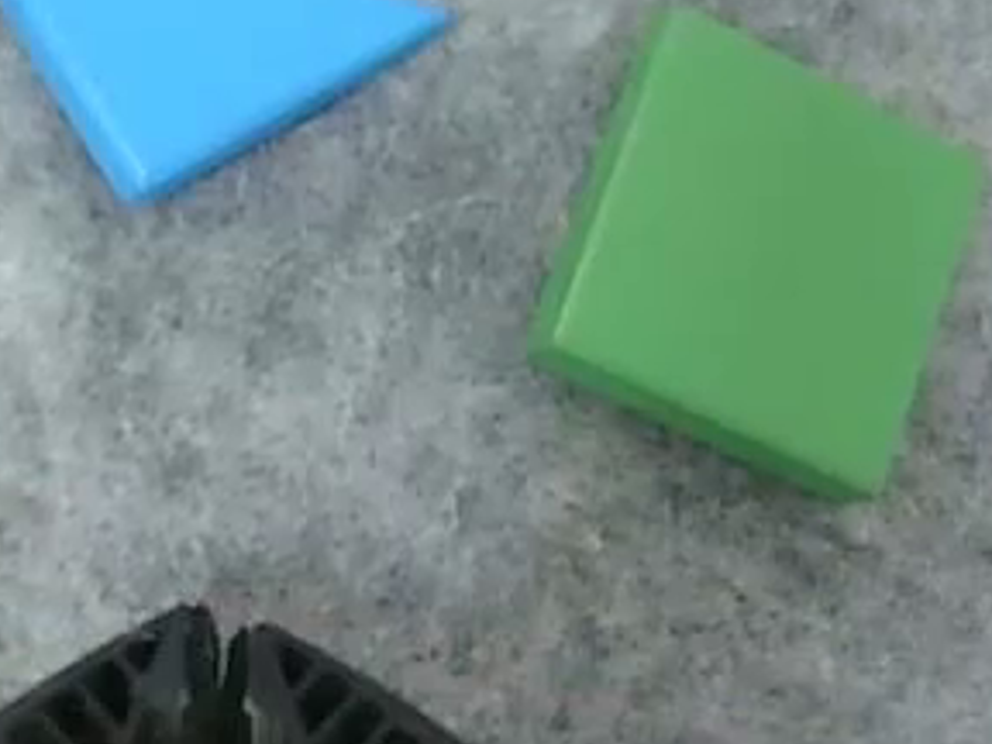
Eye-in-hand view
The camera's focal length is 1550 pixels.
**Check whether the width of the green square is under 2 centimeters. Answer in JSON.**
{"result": false}

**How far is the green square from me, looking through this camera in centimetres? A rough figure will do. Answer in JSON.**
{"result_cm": 14}

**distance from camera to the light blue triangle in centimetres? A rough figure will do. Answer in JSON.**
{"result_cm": 14}

